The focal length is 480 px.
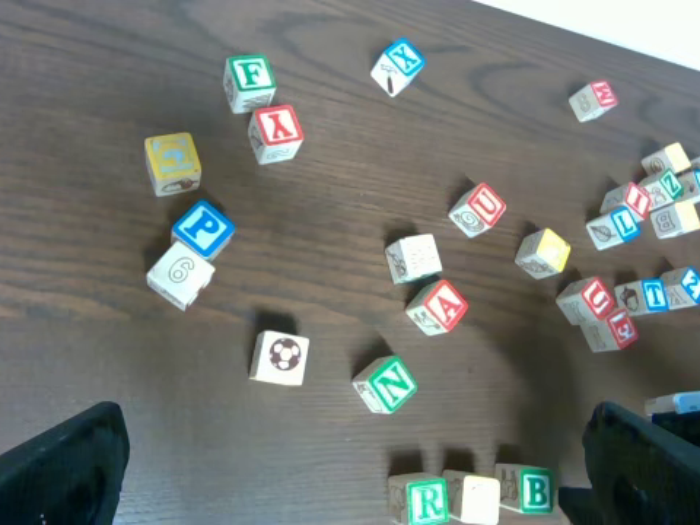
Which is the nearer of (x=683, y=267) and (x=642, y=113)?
(x=683, y=267)

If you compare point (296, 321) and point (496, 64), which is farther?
point (496, 64)

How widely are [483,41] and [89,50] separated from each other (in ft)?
1.214

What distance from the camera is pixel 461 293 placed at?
1.316 feet

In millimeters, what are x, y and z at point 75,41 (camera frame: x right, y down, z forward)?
(-199, -160, 341)

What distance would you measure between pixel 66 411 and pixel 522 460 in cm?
33.3

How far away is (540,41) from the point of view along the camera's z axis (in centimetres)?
52.7

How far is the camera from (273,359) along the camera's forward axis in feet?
0.989

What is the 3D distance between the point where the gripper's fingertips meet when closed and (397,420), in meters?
0.272

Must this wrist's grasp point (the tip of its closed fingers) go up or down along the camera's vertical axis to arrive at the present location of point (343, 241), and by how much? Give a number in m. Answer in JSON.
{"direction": "up", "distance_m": 0.050}

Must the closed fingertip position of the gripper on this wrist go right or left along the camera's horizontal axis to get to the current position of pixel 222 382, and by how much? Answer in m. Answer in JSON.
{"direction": "left", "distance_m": 0.085}

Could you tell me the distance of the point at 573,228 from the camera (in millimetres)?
469

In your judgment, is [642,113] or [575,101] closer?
[575,101]

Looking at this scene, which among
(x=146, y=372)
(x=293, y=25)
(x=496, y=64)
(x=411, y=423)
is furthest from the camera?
(x=496, y=64)

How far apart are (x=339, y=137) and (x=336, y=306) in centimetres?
14.4

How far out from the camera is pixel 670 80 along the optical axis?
599mm

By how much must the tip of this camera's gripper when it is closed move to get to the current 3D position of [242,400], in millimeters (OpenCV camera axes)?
(-71, 58, 222)

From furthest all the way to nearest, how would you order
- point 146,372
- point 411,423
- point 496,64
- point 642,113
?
point 642,113
point 496,64
point 411,423
point 146,372

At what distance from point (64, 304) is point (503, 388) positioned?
1.084 feet

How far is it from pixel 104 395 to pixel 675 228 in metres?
0.545

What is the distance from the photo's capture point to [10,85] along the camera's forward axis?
1.042ft

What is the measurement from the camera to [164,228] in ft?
1.077

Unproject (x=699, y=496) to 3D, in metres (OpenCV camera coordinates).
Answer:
(0.046, 0.031, 0.062)

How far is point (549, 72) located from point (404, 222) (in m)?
0.275

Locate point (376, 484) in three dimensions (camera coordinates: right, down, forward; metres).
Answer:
(0.019, 0.158, 0.334)

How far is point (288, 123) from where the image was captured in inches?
13.75

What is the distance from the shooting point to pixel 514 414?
38.8 centimetres
